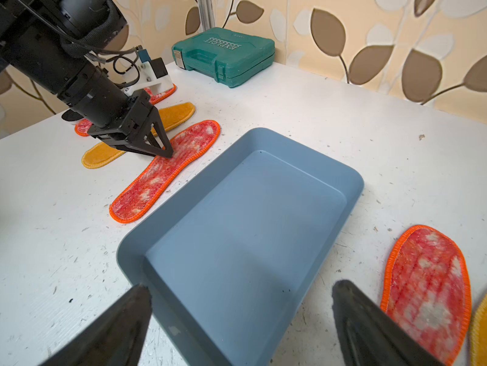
Input: If the hidden red insole located at <191, 142> is towed to the right on screen, is it being pulled toward the yellow insole located at <102, 154>?
Output: No.
Input: Which direction, as seen by the camera, would carry the yellow insole located at <102, 154> away from the hidden red insole located at <191, 142> rather than toward it: left or right?
Output: Left.
